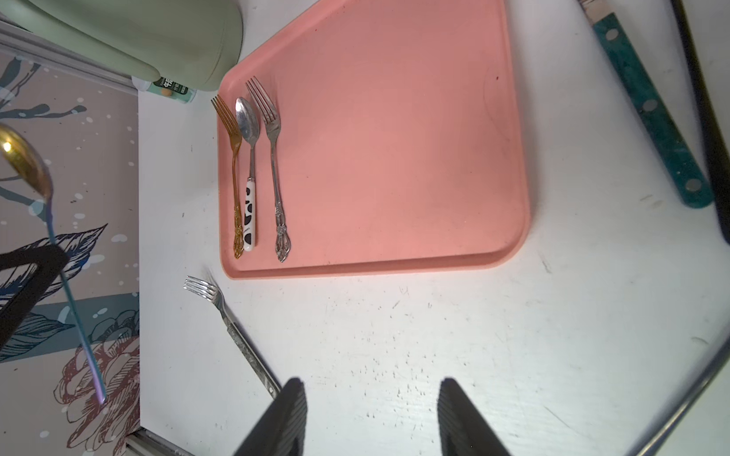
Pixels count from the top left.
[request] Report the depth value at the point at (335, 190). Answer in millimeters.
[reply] About 308 millimeters from the camera.
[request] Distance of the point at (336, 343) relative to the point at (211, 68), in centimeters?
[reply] That's roughly 37.8 centimeters.
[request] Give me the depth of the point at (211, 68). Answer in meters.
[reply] Roughly 0.411 meters.
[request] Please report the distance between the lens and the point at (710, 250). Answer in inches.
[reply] 6.1 inches, roughly.
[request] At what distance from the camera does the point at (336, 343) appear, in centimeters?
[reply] Roughly 30.4 centimeters from the viewpoint.
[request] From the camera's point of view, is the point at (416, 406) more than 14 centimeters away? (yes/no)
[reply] yes
